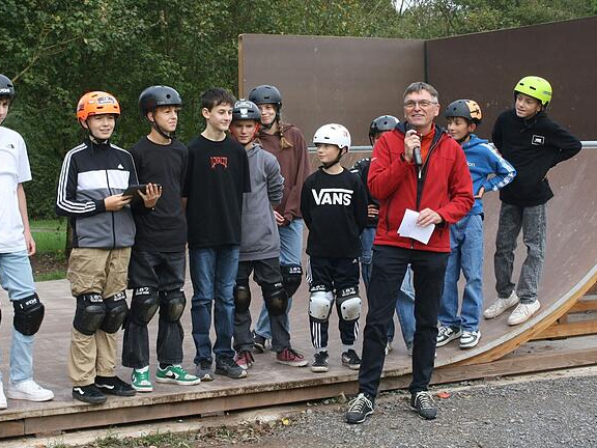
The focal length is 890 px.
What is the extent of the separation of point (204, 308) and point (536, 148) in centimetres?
260

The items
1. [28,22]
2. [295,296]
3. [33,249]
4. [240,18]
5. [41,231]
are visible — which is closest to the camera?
[33,249]

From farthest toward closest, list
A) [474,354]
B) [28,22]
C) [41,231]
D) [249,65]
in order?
[41,231] > [28,22] > [249,65] > [474,354]

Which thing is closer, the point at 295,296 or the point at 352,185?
the point at 352,185

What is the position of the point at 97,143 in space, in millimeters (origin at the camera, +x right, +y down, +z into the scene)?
(-1059, -424, 4650)

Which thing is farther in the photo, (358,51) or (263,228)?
(358,51)

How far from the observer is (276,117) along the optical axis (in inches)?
230

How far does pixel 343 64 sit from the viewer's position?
35.0ft

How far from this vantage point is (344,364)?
5.57 meters

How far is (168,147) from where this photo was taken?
192 inches

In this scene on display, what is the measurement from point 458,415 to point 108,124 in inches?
102

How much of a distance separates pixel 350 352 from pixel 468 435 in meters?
1.00

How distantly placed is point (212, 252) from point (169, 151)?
65cm

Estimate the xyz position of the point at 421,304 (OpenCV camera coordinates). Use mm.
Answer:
(698, 456, 5059)

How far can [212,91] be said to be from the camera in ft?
16.6

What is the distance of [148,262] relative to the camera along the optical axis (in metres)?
4.79

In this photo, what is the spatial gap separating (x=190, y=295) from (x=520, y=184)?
3402mm

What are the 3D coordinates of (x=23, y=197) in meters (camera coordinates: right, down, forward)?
(-1.47, -0.14, 4.70)

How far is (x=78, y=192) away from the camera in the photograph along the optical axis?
456 cm

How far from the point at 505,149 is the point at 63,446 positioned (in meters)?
3.61

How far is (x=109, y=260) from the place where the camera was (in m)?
4.66

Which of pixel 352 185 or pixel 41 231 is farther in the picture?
pixel 41 231

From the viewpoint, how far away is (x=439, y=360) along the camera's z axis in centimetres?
573
